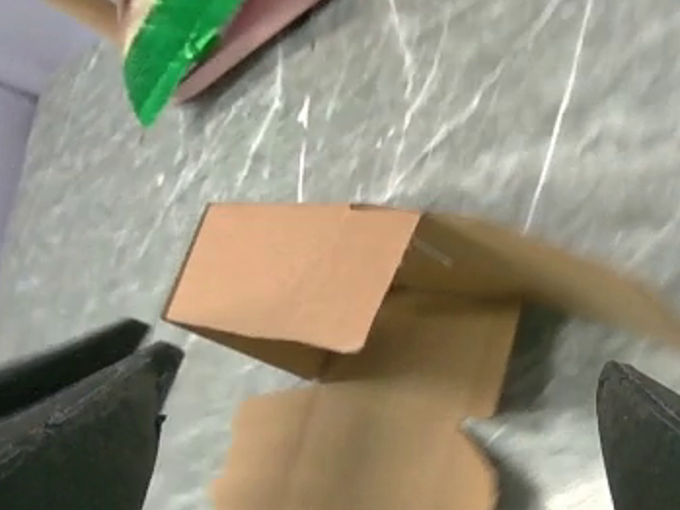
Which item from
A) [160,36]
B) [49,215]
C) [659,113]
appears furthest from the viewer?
[49,215]

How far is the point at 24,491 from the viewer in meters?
0.100

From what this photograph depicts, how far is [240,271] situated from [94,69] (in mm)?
613

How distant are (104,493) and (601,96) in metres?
0.302

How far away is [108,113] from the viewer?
2.589ft

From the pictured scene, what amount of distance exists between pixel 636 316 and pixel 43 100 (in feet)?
2.749

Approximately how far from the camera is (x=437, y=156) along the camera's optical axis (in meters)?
0.420

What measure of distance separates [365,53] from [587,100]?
0.186 meters

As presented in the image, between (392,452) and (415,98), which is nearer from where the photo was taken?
(392,452)

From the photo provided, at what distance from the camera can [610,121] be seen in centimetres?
34.5

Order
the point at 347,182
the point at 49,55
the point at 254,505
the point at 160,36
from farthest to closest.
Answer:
the point at 49,55
the point at 160,36
the point at 347,182
the point at 254,505

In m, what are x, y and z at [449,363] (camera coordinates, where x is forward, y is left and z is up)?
(0.364, -0.053, -0.052)

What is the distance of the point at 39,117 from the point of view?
94.3 centimetres

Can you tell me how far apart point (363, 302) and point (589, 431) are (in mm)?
115

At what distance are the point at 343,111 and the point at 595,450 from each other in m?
0.283

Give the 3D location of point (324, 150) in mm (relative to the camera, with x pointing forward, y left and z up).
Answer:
(499, 9, 67)

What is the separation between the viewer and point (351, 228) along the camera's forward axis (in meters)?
0.287

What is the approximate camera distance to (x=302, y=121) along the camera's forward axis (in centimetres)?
53.1

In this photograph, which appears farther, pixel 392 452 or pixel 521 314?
pixel 392 452

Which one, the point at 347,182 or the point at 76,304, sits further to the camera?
the point at 76,304

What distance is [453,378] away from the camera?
35.9 centimetres

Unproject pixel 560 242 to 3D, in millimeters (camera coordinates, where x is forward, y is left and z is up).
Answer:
(343, -100, 6)

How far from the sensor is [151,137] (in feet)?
2.286
